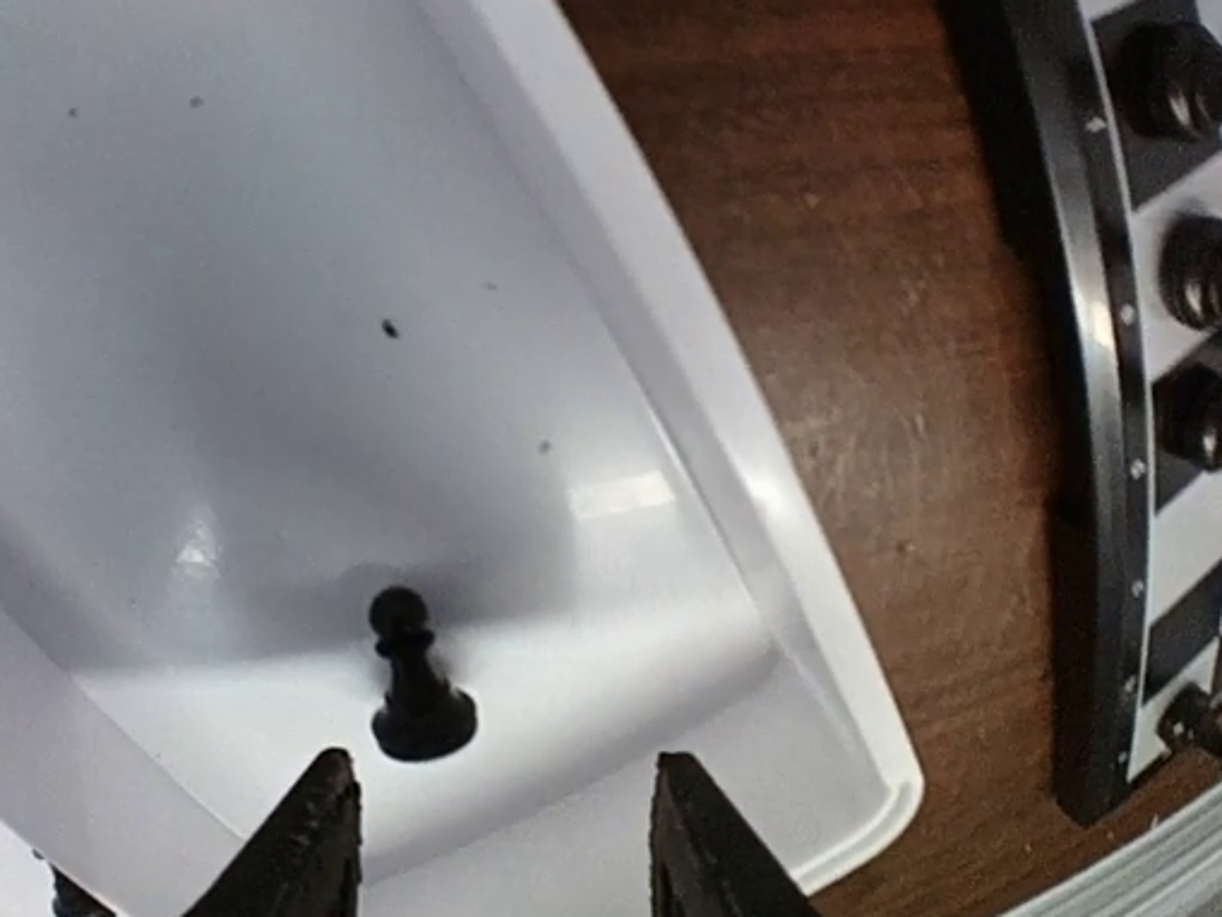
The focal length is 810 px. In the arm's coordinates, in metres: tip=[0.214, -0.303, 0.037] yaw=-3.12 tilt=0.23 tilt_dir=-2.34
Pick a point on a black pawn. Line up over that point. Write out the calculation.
Black pawn: pixel (426, 721)
Where the gripper would land: (479, 672)
Error right in the picture ≈ -0.009 m
Error up in the picture ≈ -0.001 m
Picture right, in the arm's axes = (cos(yaw), sin(yaw)) = (cos(-3.12), sin(-3.12)) = (-1.000, -0.022)
Picture up, in the arm's axes = (-sin(yaw), cos(yaw)) = (0.022, -1.000)
Move = error right × picture right + error up × picture up = -0.009 × (-1.000, -0.022) + (-0.001) × (0.022, -1.000) = (0.009, 0.001) m
New position = tip + move = (0.214, -0.303) + (0.009, 0.001) = (0.223, -0.302) m
Length of the move = √(0.009² + 0.001²) = 0.009 m
Lined up to begin with (within 0.02 m)? 0.009 < 0.02, so yes
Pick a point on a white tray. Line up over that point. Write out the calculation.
White tray: pixel (202, 265)
Where the gripper would land: (479, 672)
Error right in the picture ≈ -0.035 m
Error up in the picture ≈ 0.063 m
Picture right, in the arm's axes = (cos(yaw), sin(yaw)) = (cos(-3.12), sin(-3.12)) = (-1.000, -0.022)
Picture up, in the arm's axes = (-sin(yaw), cos(yaw)) = (0.022, -1.000)
Move = error right × picture right + error up × picture up = -0.035 × (-1.000, -0.022) + 0.063 × (0.022, -1.000) = (0.036, -0.062) m
New position = tip + move = (0.214, -0.303) + (0.036, -0.062) = (0.250, -0.365) m
Length of the move = √(0.036² + (-0.062)²) = 0.072 m
Lined up to begin with (within 0.02 m)? 0.072 ≥ 0.02, so no
